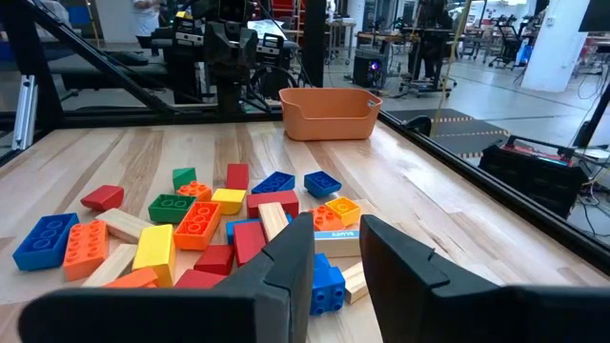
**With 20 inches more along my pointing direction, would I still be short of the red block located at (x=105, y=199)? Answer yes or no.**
No

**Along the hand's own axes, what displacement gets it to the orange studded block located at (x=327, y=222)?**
Right 0.3 inches, down 4.7 inches, forward 8.4 inches

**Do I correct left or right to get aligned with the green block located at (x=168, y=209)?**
Left

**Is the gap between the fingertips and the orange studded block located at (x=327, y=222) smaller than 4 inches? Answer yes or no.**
No

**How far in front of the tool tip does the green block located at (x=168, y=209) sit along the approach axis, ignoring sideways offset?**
8.8 inches

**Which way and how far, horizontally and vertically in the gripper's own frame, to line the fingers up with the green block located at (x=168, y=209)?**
Left 6.9 inches, down 4.2 inches

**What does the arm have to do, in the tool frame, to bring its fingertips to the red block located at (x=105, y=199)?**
Left 10.2 inches, down 4.1 inches, forward 9.5 inches

